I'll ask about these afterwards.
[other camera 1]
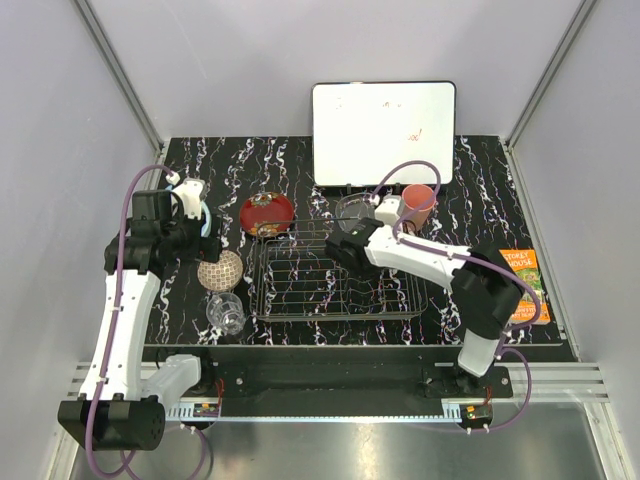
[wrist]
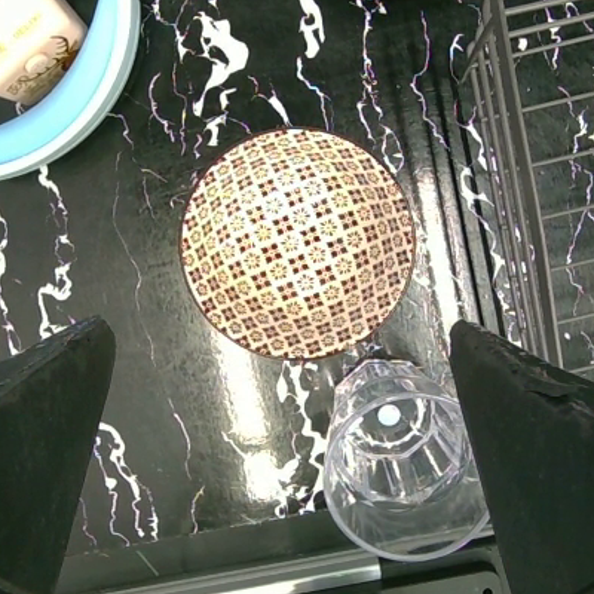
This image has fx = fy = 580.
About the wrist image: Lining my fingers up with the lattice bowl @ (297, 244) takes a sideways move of 4 millimetres right.
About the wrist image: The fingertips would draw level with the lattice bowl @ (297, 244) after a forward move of 92 millimetres.
